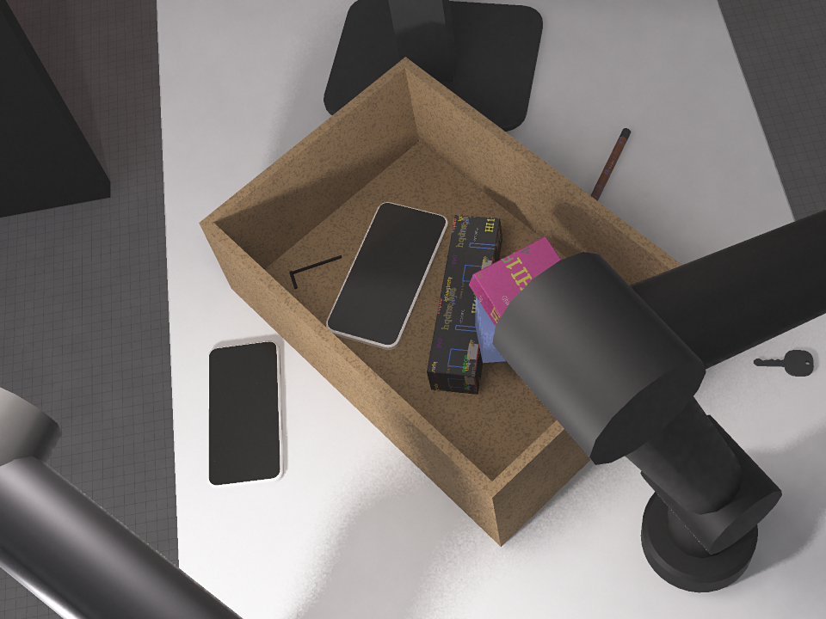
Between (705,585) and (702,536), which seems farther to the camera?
(705,585)

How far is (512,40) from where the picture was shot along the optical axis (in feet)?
4.356

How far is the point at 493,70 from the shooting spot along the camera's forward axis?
4.299 ft

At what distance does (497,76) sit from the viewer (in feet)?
4.285

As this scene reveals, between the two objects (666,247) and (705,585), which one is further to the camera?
(666,247)

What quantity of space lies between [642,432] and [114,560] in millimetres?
258

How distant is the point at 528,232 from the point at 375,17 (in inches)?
13.06

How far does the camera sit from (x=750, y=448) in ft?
3.545

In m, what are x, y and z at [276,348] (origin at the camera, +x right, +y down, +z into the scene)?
(-0.131, 0.038, 1.178)

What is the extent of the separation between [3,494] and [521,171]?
0.681m

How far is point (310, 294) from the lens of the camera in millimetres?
1209

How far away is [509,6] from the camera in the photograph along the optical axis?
1352 millimetres

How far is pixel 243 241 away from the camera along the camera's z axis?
1.174 meters

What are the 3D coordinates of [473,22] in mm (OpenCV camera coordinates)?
(66, -315, 1347)

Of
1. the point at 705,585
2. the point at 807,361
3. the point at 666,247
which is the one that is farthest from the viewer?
the point at 666,247

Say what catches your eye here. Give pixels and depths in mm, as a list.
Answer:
- box [459, 306]: 1137 mm
- monitor [459, 61]: 1322 mm

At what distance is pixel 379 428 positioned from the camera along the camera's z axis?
1.127 m

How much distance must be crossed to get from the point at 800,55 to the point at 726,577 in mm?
1703
